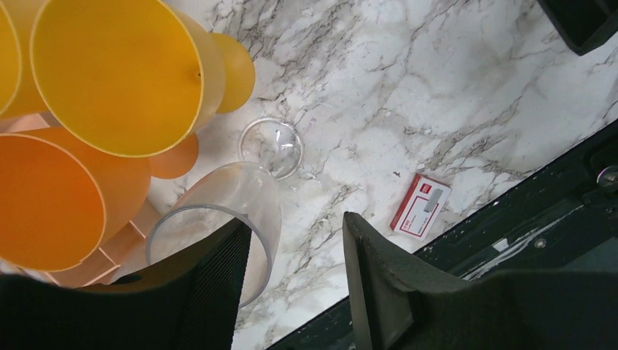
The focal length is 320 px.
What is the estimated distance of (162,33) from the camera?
0.656 feet

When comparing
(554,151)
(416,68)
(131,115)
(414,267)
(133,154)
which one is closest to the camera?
(414,267)

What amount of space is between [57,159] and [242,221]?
18.1 cm

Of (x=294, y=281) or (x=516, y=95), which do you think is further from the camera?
(x=294, y=281)

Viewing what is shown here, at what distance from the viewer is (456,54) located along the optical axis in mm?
303

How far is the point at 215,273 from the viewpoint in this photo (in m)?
0.092

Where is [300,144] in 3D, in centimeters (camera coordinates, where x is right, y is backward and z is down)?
(-1.2, -33.1, -3.5)

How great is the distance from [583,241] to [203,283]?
444 millimetres

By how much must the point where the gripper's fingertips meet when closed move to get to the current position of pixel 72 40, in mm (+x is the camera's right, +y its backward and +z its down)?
(-118, -13, -91)

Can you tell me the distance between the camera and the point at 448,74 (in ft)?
1.011

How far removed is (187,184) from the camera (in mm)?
345

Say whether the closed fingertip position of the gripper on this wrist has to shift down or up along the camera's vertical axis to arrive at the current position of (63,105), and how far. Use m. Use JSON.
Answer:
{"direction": "up", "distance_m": 0.057}

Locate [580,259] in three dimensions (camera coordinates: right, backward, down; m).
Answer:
(0.317, -0.369, 0.096)

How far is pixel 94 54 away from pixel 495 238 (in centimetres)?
40.9

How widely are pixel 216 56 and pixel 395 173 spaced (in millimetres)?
226

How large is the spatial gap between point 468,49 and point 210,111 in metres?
0.256

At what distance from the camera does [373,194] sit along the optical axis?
348 mm

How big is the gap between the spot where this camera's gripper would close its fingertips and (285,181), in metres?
0.196

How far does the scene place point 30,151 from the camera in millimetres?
197

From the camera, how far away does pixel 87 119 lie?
0.561 ft

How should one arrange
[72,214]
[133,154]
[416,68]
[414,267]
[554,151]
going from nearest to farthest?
[414,267]
[133,154]
[72,214]
[416,68]
[554,151]

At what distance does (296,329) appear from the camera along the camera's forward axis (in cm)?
40.6

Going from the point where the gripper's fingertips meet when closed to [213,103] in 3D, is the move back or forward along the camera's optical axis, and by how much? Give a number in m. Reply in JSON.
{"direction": "forward", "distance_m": 0.031}

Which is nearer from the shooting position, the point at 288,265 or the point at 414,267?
the point at 414,267

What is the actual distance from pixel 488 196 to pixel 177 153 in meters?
0.341

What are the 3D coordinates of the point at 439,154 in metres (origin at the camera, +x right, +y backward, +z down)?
(0.135, -0.334, -0.025)
